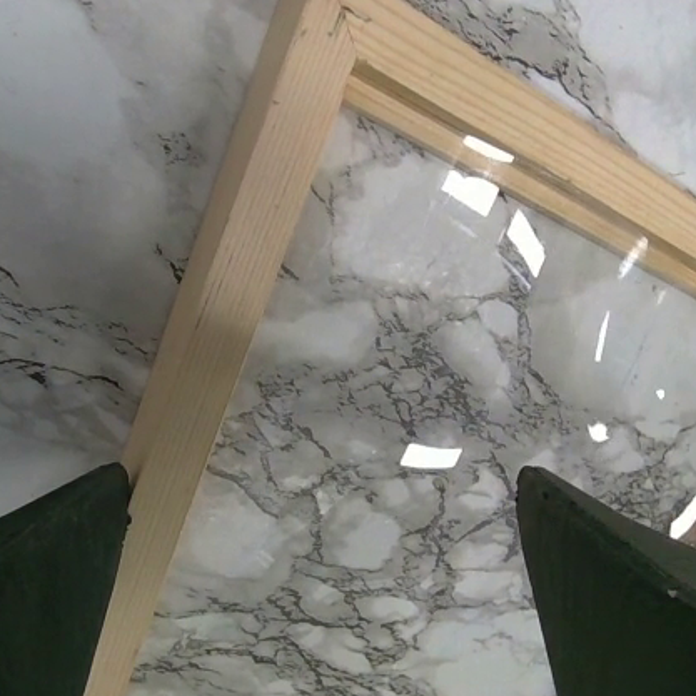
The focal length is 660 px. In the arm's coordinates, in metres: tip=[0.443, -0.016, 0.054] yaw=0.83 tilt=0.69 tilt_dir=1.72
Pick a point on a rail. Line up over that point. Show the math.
Rail: pixel (212, 358)
Going straight down, the gripper lands at: (264, 426)
Offset right in the image ≈ -0.016 m
Offset up in the image ≈ 0.025 m
Image right, in the arm's axes = (cos(yaw), sin(yaw)) = (cos(0.83), sin(0.83)) = (0.675, 0.738)
Image up, in the arm's axes = (-sin(yaw), cos(yaw)) = (-0.738, 0.675)
Move = offset right · image right + offset up · image up = -0.016 · (0.675, 0.738) + 0.025 · (-0.738, 0.675) = (-0.029, 0.005) m
Target = tip + move = (0.443, -0.016) + (-0.029, 0.005) = (0.414, -0.011) m
Length of the move = √((-0.029)² + 0.005²) = 0.029 m
Lined up before the move (within 0.02 m)? 0.029 ≥ 0.02, so no
